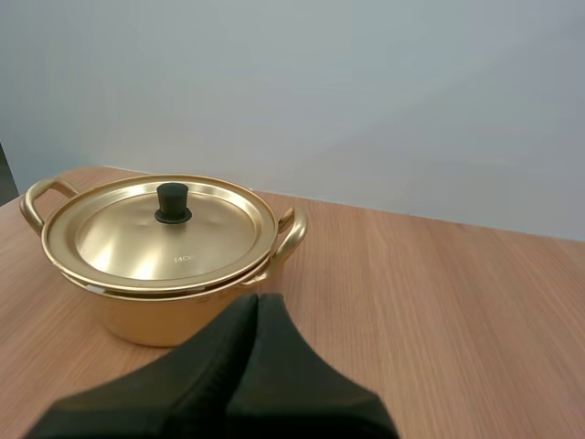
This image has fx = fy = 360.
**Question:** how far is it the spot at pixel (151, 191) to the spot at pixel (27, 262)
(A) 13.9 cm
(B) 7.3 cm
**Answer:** A

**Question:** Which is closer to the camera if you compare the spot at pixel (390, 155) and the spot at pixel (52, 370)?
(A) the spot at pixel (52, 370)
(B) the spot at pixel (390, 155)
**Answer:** A

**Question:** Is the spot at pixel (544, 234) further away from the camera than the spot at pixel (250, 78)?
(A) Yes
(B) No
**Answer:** A

